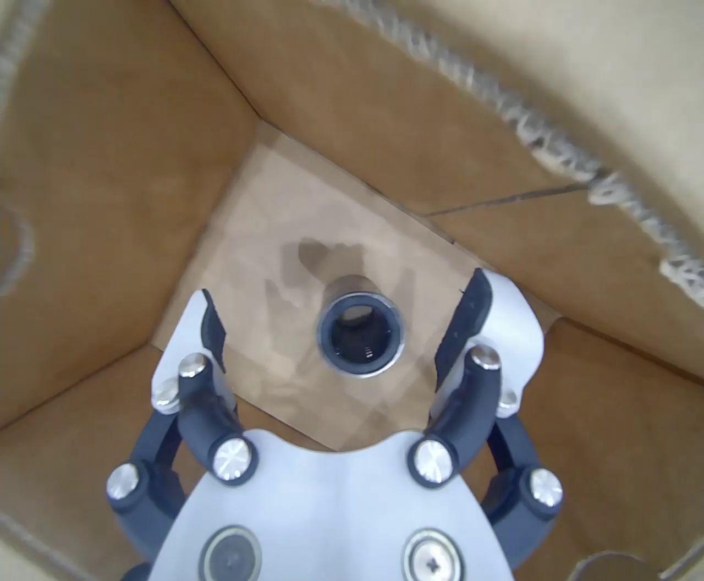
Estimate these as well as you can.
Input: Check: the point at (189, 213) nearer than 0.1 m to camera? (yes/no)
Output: No
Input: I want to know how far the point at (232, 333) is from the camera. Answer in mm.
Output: 224 mm
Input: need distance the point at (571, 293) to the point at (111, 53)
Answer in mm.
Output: 237 mm
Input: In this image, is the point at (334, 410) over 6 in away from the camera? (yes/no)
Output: Yes
